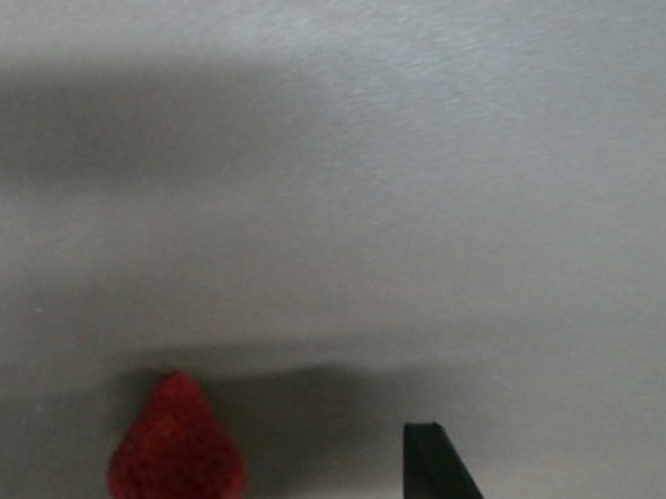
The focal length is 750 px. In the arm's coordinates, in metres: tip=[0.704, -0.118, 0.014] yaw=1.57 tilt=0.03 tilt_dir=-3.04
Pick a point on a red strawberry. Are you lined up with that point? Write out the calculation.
Red strawberry: pixel (175, 472)
Spot straight below the gripper: (186, 425)
Gap right in the picture ≈ -0.002 m
Gap up in the picture ≈ -0.009 m
Picture right, in the arm's axes = (cos(yaw), sin(yaw)) = (cos(1.57), sin(1.57)) = (0.001, 1.000)
Picture up, in the arm's axes = (-sin(yaw), cos(yaw)) = (-1.000, 0.001)
Move = gap right × picture right + gap up × picture up = -0.002 × (0.001, 1.000) + (-0.009) × (-1.000, 0.001) = (0.009, -0.002) m
Goal = tip + move = (0.704, -0.118) + (0.009, -0.002) = (0.713, -0.120) m
Distance to move = √(0.009² + (-0.002)²) = 0.009 m
Lined up (within 0.02 m)? 0.009 < 0.02, so yes
